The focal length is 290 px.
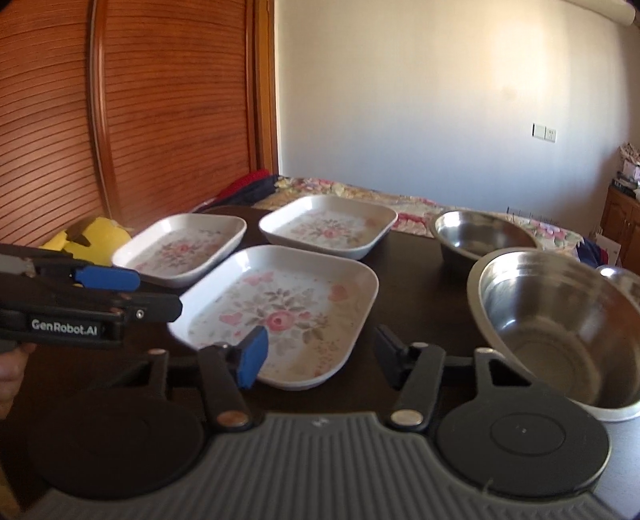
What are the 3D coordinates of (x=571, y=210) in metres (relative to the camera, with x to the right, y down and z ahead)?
(1.685, -0.351, 1.458)

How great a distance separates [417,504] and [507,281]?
0.208 m

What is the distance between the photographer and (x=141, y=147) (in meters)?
0.725

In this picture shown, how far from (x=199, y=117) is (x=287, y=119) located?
1338mm

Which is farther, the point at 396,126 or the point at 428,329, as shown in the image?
the point at 396,126

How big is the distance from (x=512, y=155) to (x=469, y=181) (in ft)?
1.195

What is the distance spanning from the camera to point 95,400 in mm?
51

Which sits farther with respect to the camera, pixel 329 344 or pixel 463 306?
pixel 463 306

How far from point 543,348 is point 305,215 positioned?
330mm

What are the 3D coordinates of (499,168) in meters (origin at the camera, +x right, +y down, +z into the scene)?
(1.149, -0.609, 1.606)

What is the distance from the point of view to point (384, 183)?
6.606 ft

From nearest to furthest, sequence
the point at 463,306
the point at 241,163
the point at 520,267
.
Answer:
the point at 520,267
the point at 463,306
the point at 241,163

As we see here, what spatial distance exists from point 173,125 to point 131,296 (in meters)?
0.903

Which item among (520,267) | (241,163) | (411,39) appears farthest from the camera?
(411,39)

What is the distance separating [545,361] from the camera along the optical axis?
0.172 metres

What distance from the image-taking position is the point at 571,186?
1.398m

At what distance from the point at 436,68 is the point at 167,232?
6.189 feet

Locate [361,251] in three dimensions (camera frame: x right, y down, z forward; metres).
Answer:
(0.038, -0.011, 0.288)

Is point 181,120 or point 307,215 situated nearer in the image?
point 307,215

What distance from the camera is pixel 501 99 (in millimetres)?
1400

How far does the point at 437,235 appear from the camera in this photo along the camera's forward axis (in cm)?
26.6

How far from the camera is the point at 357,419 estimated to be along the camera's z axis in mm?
56

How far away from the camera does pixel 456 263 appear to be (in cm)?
26.0
